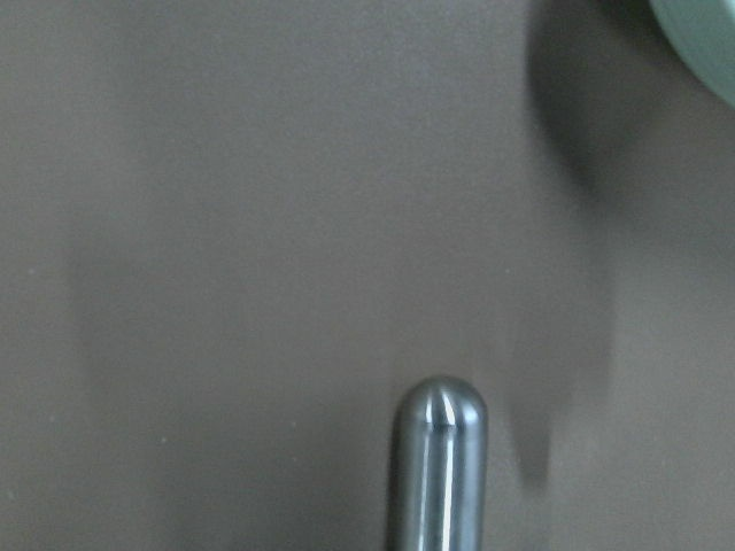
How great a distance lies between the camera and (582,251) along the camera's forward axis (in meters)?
0.158

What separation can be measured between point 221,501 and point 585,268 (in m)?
0.133

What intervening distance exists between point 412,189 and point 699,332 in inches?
3.87

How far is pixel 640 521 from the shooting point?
0.558 feet

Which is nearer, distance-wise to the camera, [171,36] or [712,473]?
[171,36]

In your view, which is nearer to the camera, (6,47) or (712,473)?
(6,47)

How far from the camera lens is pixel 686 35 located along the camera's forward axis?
0.114 metres

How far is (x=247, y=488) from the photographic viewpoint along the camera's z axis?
16.6 centimetres

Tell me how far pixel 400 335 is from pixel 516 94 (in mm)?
78

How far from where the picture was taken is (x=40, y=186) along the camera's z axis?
15.2cm

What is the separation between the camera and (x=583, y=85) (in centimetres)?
15.2

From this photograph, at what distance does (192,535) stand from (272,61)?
14.6cm

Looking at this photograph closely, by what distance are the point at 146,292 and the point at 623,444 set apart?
0.154m

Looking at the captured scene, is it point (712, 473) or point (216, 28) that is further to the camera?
point (712, 473)

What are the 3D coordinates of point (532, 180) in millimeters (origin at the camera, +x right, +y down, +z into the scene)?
(48, -27, 155)

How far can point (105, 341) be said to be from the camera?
0.159 m

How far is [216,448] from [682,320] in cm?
14.8

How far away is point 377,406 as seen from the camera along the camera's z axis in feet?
0.534

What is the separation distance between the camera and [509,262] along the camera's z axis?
15.8cm

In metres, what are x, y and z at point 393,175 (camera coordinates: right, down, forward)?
(0.007, -0.029, 0.154)

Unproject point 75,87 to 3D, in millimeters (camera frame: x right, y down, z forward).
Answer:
(-83, -52, 149)
